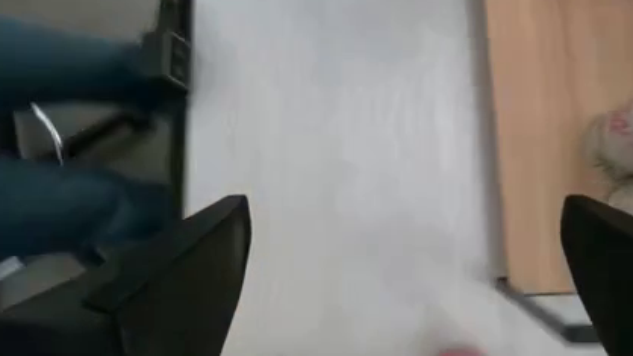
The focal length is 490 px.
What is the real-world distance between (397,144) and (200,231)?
367mm

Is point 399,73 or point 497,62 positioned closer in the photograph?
point 497,62

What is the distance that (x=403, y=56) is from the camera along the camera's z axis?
44.6cm

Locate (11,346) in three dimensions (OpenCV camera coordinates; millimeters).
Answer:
(-26, 14, 45)

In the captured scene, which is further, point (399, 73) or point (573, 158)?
point (399, 73)

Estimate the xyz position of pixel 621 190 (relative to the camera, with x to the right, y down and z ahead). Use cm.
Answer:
(20.8, 0.9, 31.6)

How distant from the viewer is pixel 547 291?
36.7 centimetres

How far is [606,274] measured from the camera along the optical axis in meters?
0.093

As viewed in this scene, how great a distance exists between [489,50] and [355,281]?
9.00 inches

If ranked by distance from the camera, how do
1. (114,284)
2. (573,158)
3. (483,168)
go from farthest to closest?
1. (483,168)
2. (573,158)
3. (114,284)

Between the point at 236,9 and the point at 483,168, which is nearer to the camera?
the point at 483,168

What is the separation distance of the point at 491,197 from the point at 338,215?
13.7cm

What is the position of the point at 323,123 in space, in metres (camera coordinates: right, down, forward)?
(0.007, -0.051, 0.452)

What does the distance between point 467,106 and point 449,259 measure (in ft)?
0.452

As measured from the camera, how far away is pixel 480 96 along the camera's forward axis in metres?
0.432

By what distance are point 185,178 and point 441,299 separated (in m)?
0.255

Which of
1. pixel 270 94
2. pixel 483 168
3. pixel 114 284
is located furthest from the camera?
pixel 270 94

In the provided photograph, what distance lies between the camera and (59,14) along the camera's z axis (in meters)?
1.442

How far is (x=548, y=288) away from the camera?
0.367m

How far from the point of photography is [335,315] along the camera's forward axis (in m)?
0.436

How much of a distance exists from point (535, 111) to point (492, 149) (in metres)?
0.057

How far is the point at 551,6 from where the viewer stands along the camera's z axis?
1.265 feet

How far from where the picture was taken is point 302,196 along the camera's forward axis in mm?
449
